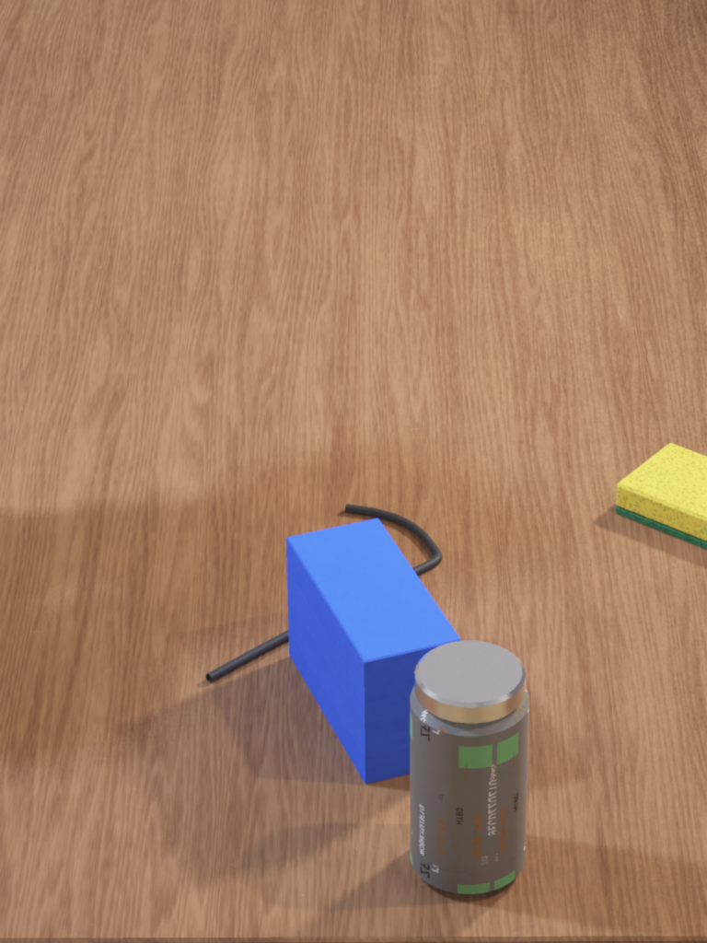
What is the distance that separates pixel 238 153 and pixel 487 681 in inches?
38.75

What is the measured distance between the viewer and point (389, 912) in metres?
1.616

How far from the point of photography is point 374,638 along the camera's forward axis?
5.519 feet

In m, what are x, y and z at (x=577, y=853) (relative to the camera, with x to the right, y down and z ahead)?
(0.133, 0.226, 1.658)

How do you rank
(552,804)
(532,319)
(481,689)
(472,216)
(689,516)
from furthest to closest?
(472,216)
(532,319)
(689,516)
(552,804)
(481,689)

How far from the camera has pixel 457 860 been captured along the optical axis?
5.270 ft

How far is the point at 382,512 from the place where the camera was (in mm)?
1957

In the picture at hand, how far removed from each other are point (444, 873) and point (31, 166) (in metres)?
1.014

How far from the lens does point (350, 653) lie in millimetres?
1687

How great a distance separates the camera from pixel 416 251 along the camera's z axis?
229.4cm

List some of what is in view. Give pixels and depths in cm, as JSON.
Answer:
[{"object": "jar", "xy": [469, 767], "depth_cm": 156.9}]

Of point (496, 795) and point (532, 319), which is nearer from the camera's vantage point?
point (496, 795)

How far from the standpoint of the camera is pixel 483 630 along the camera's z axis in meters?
1.848

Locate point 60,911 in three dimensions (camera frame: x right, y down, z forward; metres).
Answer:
(-0.169, 0.254, 1.619)

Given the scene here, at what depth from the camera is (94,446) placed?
204.6 centimetres

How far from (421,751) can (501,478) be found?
45.4 cm

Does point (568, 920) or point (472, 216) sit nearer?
point (568, 920)

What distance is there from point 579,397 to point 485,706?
0.585 metres
